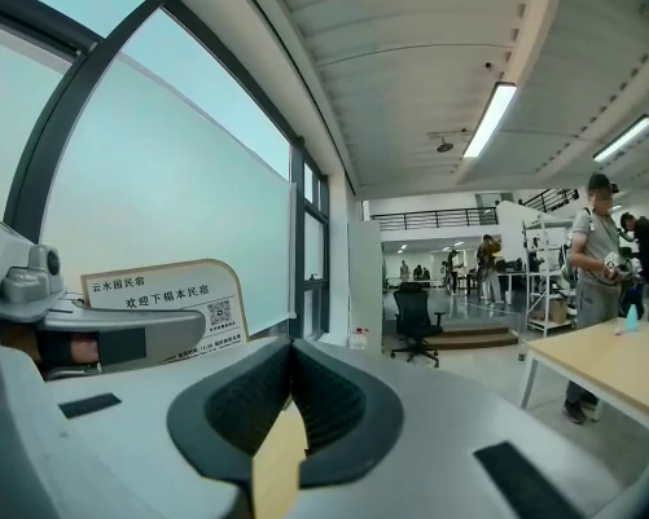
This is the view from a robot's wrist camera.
> Compute the depth of the spot at pixel (397, 326) in camera coordinates. In m, please. No need to be exact.
2.6
> What distance separates the card stand located at (163, 291) from the camera? In m, please. No need to be exact.
0.1
> Which is farther away in this picture, the spot at pixel (377, 104) or the spot at pixel (420, 322)?
spot at pixel (420, 322)
